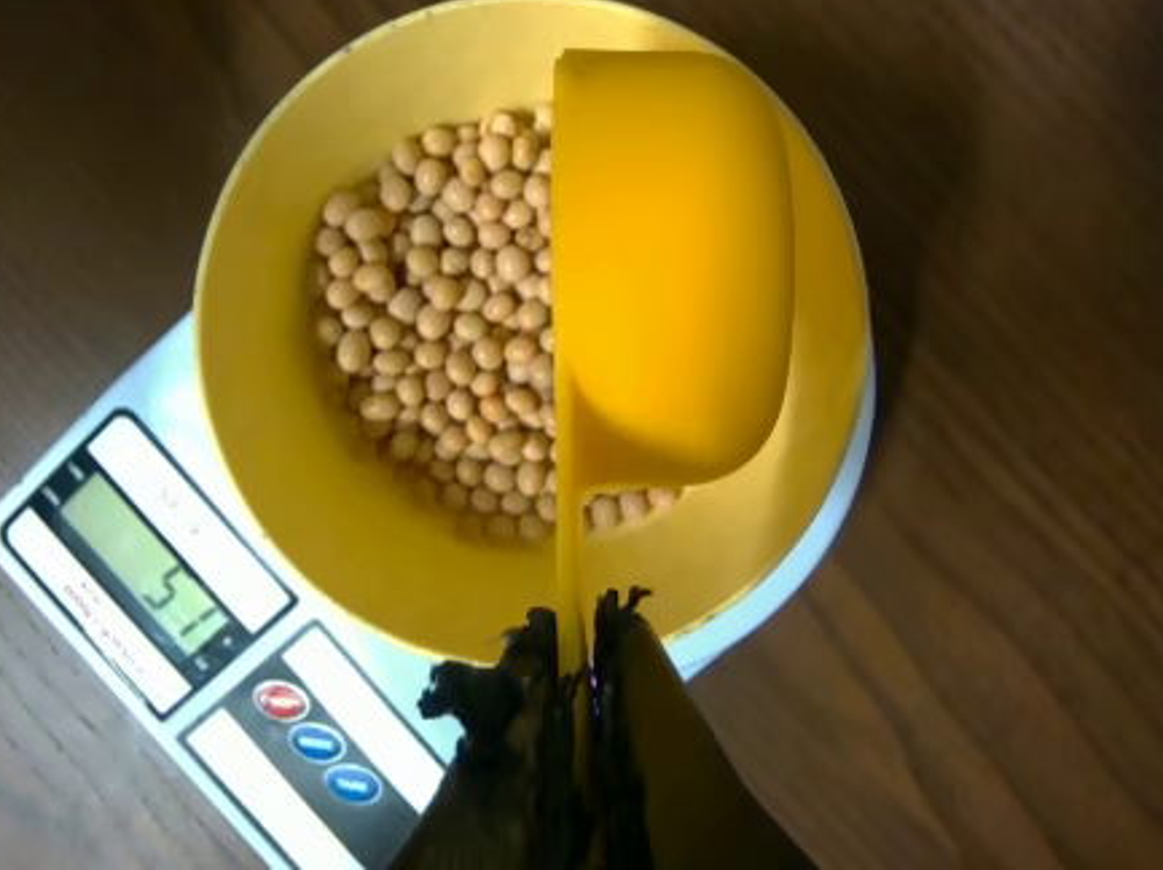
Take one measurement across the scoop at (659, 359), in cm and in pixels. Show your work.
Real size ≈ 2.7 cm
Edge pixels: (556, 361), (787, 358)
Size in pixels = sqrt((787 - 556)^2 + (361 - 358)^2) = 231 px
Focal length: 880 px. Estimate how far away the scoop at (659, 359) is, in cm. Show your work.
Distance from the camera = focal length * real size / size in pixels = 880 * 2.7 / 231 = 10.3 cm
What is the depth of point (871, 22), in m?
0.23
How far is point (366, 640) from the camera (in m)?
0.22
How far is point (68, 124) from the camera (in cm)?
23.6
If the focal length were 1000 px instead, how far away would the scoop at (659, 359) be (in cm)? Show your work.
Distance from the camera = focal length * real size / size in pixels = 1000 * 2.7 / 231 = 11.7 cm
